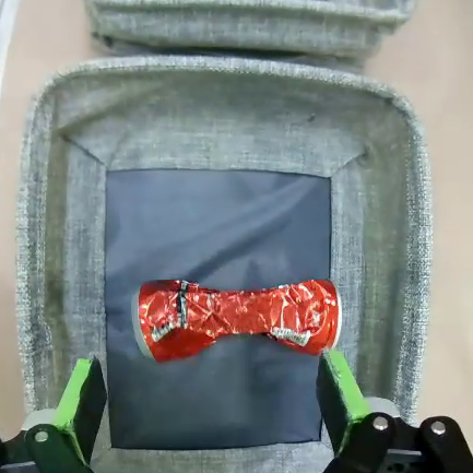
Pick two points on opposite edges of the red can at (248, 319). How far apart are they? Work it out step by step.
True size ~ 12.4 cm
Edges: (138, 321), (340, 319)
Apparent size = sqrt((340 - 138)**2 + (321 - 319)**2) = 202 px
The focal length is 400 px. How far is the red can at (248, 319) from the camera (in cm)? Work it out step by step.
Distance from the camera = focal length * true size / apparent size = 400 * 12.4 / 202 = 24.6 cm
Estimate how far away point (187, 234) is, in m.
0.272
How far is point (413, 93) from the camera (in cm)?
29.2
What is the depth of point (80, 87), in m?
0.199
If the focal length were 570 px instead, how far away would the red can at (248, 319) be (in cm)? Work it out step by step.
Distance from the camera = focal length * true size / apparent size = 570 * 12.4 / 202 = 35.0 cm
